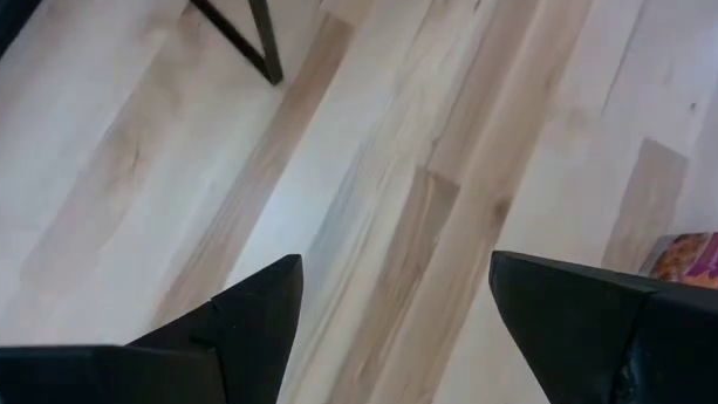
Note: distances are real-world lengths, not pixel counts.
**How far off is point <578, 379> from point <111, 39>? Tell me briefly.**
~14.4 inches

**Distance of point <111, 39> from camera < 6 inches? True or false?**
false

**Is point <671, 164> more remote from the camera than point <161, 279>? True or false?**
true

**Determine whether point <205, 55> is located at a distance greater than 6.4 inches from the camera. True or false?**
true

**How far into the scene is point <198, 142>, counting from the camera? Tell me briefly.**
Point <198, 142> sits about 11.5 inches away.

